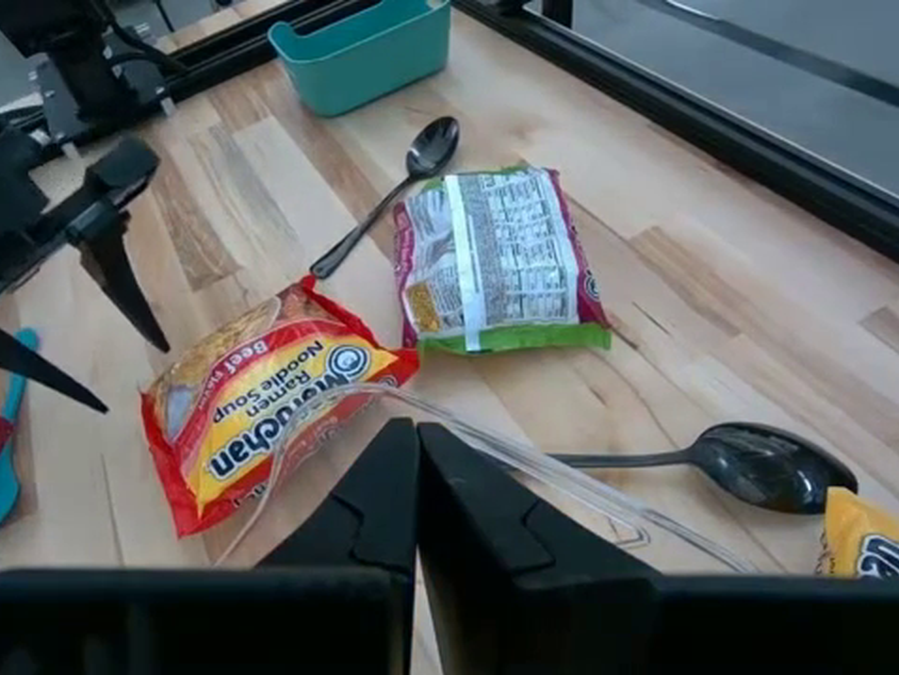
The blue tray at <379, 49> lies at a distance from the noodle packet at <496, 279> of about 29 centimetres.
The width across the noodle packet at <496, 279> works out to 11 centimetres.
The estimated depth of the noodle packet at <496, 279> from the camera is 33 centimetres.
The distance between the lens and the blue tray is 52 centimetres.
